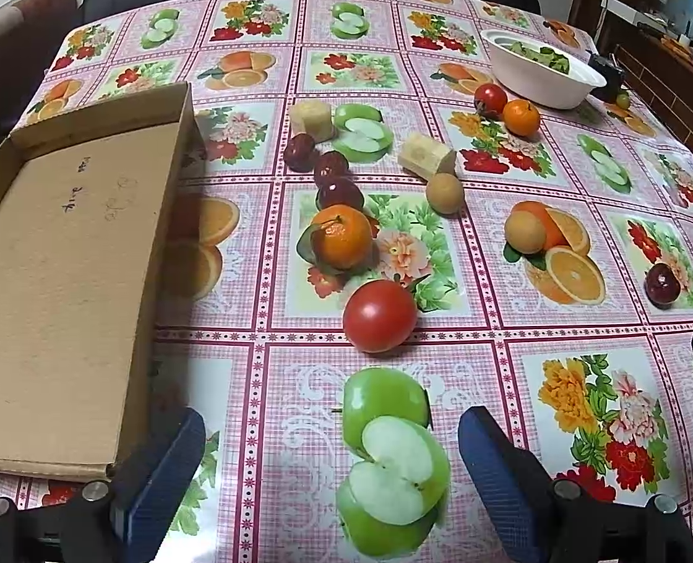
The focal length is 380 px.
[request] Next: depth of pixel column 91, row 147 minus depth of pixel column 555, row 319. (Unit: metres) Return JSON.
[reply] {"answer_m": 0.076}
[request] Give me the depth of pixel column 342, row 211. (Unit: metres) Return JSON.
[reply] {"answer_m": 0.196}
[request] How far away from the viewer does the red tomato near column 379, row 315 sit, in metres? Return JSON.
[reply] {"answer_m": 0.166}
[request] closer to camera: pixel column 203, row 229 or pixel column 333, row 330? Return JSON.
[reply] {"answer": "pixel column 333, row 330"}
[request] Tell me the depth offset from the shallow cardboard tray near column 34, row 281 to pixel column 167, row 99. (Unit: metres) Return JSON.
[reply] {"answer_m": 0.088}
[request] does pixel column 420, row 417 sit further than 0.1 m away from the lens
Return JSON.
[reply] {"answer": true}
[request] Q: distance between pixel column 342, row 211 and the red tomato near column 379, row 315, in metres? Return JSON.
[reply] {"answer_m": 0.061}
